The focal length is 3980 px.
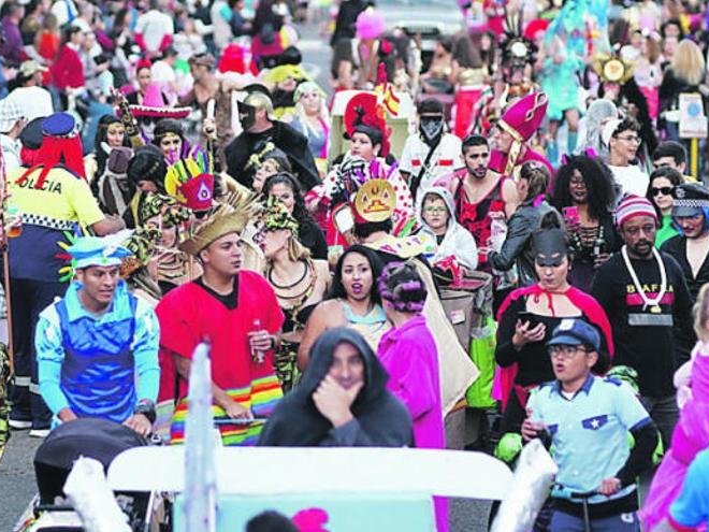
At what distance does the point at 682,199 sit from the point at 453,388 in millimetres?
2028

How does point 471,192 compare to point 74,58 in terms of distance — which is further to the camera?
point 74,58

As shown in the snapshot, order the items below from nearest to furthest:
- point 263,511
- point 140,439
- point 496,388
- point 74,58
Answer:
point 263,511
point 140,439
point 496,388
point 74,58

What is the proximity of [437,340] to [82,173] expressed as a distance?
403cm

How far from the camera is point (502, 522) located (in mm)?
13316

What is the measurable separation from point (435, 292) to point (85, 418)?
15.7 ft

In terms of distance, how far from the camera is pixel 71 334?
1732 centimetres

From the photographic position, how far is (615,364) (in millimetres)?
20103

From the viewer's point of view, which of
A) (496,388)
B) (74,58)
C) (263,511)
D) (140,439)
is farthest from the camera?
(74,58)

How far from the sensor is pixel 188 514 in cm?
1174

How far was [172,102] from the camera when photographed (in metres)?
37.2

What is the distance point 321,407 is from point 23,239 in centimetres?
950

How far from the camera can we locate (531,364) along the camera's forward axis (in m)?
19.2

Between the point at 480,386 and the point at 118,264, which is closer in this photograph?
the point at 118,264

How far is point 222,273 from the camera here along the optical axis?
57.9ft

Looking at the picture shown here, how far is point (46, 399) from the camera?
17101 mm

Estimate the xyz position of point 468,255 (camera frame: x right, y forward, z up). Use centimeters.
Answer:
(66, 2313, 6)

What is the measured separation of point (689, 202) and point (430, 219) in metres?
2.49

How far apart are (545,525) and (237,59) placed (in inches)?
978

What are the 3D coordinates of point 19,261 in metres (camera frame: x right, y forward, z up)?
(-1.95, 23.21, 0.03)

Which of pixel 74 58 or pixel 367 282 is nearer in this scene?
pixel 367 282

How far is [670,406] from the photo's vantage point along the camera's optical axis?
66.3ft

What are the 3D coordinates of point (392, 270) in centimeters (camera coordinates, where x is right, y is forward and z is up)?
(17, 1805, -2)
